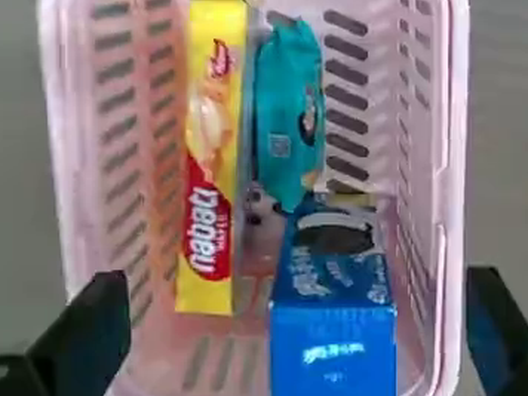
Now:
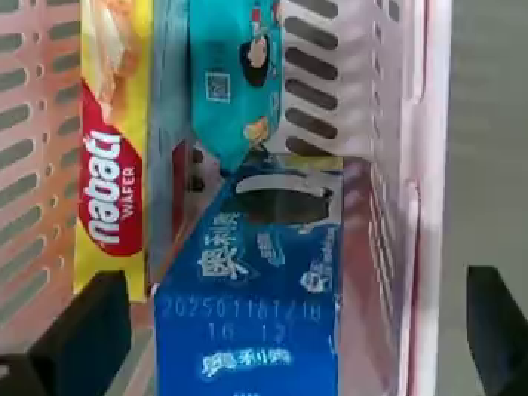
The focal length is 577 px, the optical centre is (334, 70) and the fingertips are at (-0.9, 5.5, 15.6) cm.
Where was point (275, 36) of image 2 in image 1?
[320, 103]
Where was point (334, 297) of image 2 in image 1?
[392, 306]
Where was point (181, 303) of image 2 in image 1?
[289, 313]
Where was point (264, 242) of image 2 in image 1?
[334, 268]
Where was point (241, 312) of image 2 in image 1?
[330, 318]
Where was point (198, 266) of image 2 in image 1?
[294, 288]
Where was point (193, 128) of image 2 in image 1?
[258, 177]
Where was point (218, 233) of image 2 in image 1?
[298, 263]
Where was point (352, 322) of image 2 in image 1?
[400, 323]
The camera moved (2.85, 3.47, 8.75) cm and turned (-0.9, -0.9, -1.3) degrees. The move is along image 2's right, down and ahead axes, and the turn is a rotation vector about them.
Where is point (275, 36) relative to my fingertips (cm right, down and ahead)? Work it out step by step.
Same point in image 1: (320, 103)
Lens distortion: small
Without the rotation = (320, 103) rotated by (0.9, 0.9, 1.3) degrees = (328, 94)
Shift in y = 94 − 36 = 58 px
Pixels from centre = 94 − 70 = 24 px
Depth = (focal length × move down − pixels from centre × move ahead) / shift = (577 × 3.47 − 24 × 8.75) / 58 = (2002.19 − 210) / 58 = 1792.19 / 58 = 30.9 cm
Right of the camera = (x − centre x) × depth / focal length = (275 − 334) × 30.9 / 577 = -3.2 cm
Down from the camera = (y − centre y) × depth / focal length = (36 − 70) × 30.9 / 577 = -1.8 cm
From the fingertips = (right, down, depth) − fingertips = (-3.2, -1.8, 30.9) − (-0.9, 5.5, 15.6) = (-2.3, -7.3, 15.3) cm
Between the fingers? no
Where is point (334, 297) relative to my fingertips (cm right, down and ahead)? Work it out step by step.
Same point in image 1: (392, 306)
Lens distortion: small
Without the rotation = (392, 306) rotated by (0.9, 0.9, 1.3) degrees = (396, 297)
Shift in x = 396 − 334 = 62 px
Pixels from centre = 396 − 334 = 62 px
Depth = (focal length × move right − pixels from centre × move ahead) / shift = (577 × 2.85 − 62 × 8.75) / 62 = (1644.45 − 542.5) / 62 = 1101.95 / 62 = 17.8 cm
Right of the camera = (x − centre x) × depth / focal length = (334 − 334) × 17.8 / 577 = 0.0 cm
Down from the camera = (y − centre y) × depth / focal length = (297 − 70) × 17.8 / 577 = 7.0 cm
From the fingertips = (right, down, depth) − fingertips = (0.0, 7.0, 17.8) − (-0.9, 5.5, 15.6) = (0.9, 1.5, 2.2) cm
Between the fingers? no
